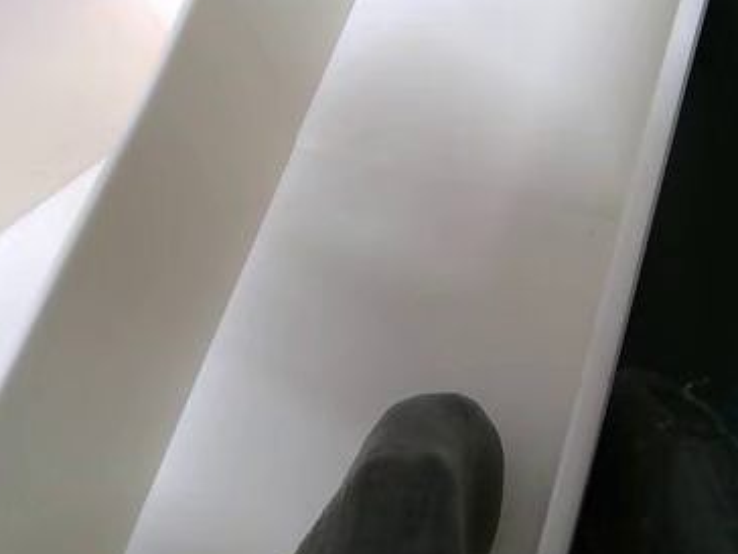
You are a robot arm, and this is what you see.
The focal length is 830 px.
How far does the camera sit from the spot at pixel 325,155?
About 151 mm
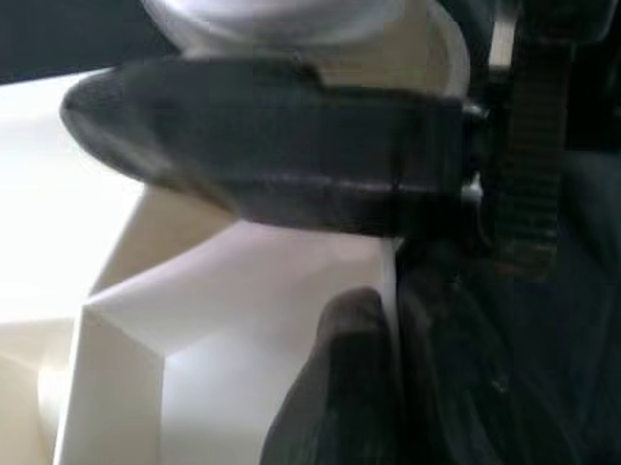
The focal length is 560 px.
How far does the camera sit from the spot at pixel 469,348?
About 64 mm
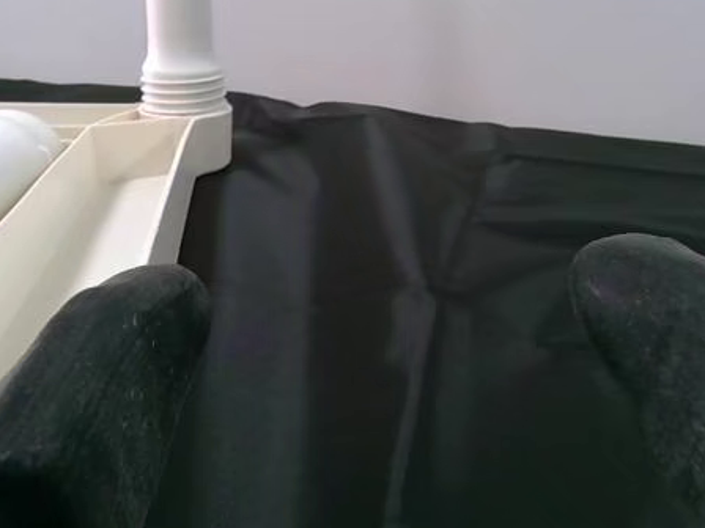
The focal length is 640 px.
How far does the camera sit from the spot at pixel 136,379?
About 71 mm
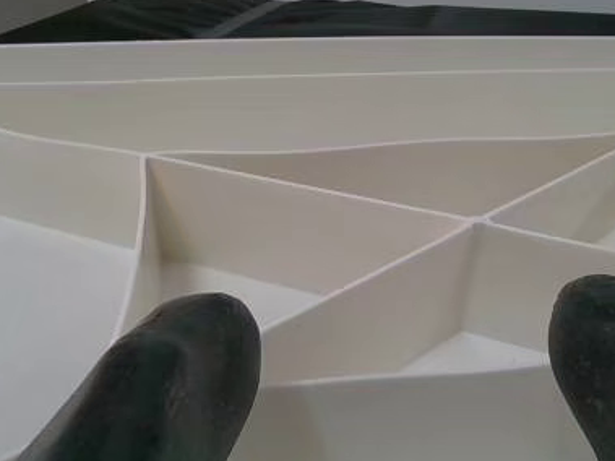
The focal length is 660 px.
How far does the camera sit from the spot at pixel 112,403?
About 65 mm
